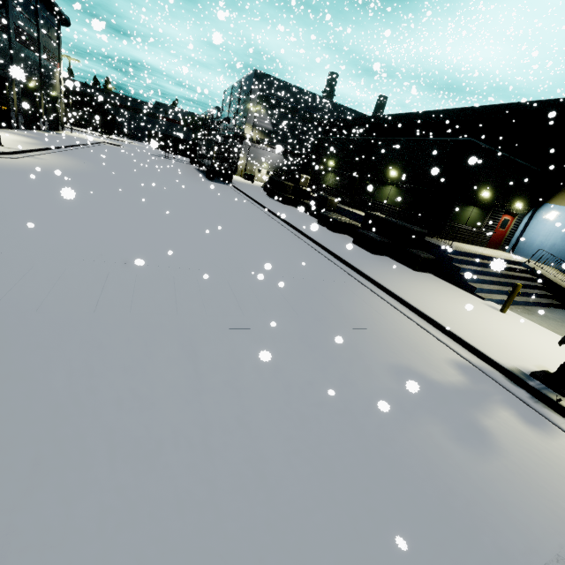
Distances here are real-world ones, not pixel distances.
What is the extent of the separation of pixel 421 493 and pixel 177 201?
16.6m

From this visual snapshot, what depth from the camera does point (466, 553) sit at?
295 centimetres

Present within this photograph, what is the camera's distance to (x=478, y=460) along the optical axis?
412cm

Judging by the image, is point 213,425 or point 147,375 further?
point 147,375

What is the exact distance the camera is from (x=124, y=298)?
18.8 ft

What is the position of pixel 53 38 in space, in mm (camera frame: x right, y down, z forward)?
(-30005, -31970, 37000)

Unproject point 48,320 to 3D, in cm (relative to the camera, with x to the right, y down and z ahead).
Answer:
(-382, 63, 461)

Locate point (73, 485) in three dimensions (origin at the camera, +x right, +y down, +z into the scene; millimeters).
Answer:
(-1966, 1916, 2660)

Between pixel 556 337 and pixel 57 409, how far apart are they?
13280 mm

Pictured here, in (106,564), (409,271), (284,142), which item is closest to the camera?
(106,564)

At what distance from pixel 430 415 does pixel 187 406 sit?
3.95 m

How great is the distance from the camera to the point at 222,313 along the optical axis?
20.1 feet

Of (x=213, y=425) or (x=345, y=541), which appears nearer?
(x=345, y=541)

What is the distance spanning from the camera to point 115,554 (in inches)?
90.2

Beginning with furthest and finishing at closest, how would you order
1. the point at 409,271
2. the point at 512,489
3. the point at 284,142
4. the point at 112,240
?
the point at 284,142
the point at 409,271
the point at 112,240
the point at 512,489

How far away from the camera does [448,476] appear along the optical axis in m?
3.75

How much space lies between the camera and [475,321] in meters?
8.90

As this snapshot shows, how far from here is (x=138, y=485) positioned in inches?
110

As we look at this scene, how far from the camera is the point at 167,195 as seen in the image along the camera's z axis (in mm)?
17234

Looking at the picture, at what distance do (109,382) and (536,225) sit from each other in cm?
2425

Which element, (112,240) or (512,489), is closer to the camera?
(512,489)

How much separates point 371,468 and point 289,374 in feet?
5.88

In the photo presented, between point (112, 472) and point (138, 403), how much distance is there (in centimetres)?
87
